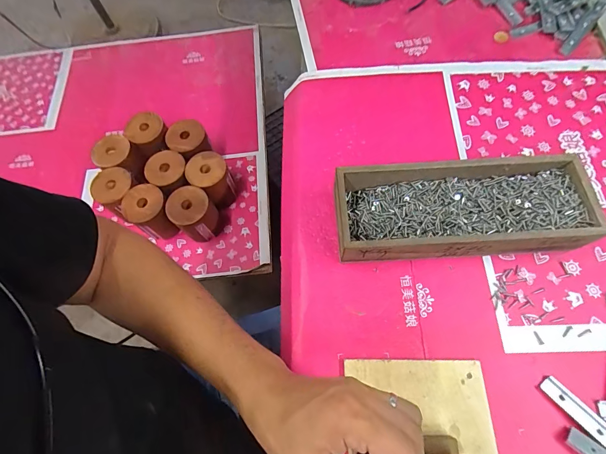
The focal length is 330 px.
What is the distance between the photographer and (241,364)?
0.885 feet

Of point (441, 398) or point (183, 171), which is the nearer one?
point (441, 398)

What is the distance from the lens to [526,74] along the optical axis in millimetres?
509

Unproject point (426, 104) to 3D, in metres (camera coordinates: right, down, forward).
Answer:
(0.181, -0.180, 0.491)

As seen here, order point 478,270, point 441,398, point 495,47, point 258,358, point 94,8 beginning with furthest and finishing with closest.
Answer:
point 94,8
point 495,47
point 478,270
point 441,398
point 258,358

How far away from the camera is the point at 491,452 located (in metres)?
0.329

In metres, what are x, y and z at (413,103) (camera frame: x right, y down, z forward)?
(0.162, -0.181, 0.491)

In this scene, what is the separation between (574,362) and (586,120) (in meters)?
0.340

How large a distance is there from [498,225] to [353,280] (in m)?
0.176

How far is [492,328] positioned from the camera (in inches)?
14.87

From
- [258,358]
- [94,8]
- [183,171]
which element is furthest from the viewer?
[94,8]

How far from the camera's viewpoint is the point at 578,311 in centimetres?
38.3

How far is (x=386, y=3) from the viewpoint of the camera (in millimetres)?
581

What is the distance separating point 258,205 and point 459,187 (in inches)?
17.10

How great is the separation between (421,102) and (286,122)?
203mm

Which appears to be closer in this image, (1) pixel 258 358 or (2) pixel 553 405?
(1) pixel 258 358

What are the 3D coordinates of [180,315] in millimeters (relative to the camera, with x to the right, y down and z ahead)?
(-106, 77, 291)

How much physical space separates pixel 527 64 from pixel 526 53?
24 mm

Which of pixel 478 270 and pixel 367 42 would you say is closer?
pixel 478 270

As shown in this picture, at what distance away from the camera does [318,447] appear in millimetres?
215

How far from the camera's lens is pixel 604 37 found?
524 millimetres

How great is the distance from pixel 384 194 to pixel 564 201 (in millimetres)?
199

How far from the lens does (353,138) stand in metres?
0.482
